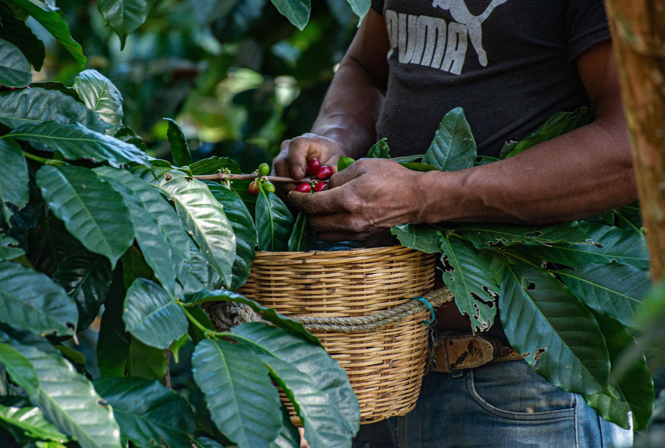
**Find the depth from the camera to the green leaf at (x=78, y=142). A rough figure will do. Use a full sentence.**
Seen from the camera, the green leaf at (x=78, y=142) lies at a depth of 34 in.

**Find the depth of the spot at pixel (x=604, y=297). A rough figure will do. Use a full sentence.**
Seen from the camera, the spot at pixel (x=604, y=297) lies at a depth of 41 in.

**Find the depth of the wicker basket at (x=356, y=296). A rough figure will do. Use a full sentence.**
Seen from the camera, the wicker basket at (x=356, y=296) lies at a depth of 40 in.

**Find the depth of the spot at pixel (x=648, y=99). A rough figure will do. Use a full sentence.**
Seen from the camera, the spot at pixel (x=648, y=99) lies at a depth of 25 in.

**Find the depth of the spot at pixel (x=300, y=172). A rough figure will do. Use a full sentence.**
Seen from the camera, the spot at pixel (x=300, y=172) lies at a depth of 47 in.

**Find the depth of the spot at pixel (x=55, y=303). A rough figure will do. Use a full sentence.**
Seen from the camera, the spot at pixel (x=55, y=303) lies at a depth of 32 in.

